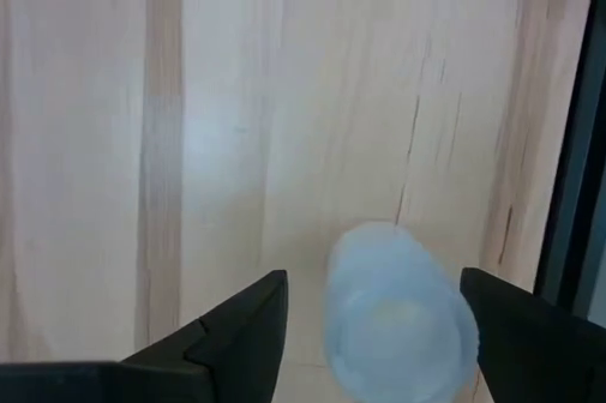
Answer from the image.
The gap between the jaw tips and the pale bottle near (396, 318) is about 2.9 cm.
